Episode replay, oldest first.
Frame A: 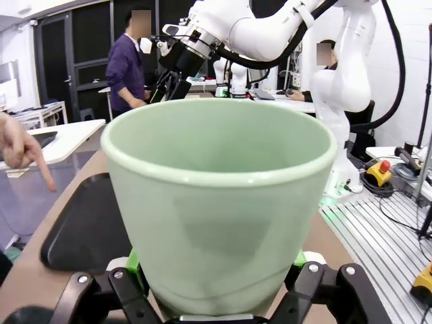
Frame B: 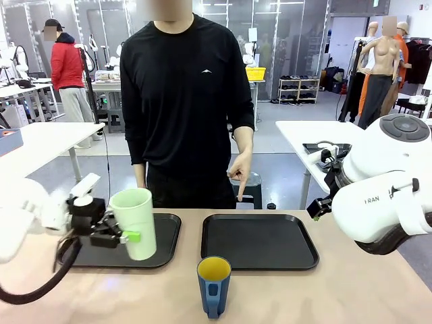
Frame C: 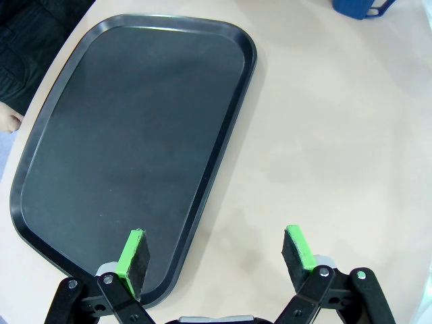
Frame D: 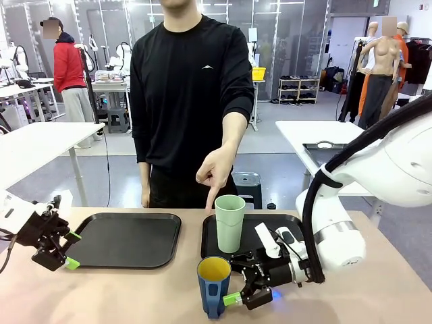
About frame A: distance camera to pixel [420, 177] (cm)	66
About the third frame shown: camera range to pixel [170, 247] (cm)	23
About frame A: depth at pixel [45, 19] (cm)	334
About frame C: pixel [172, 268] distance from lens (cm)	22
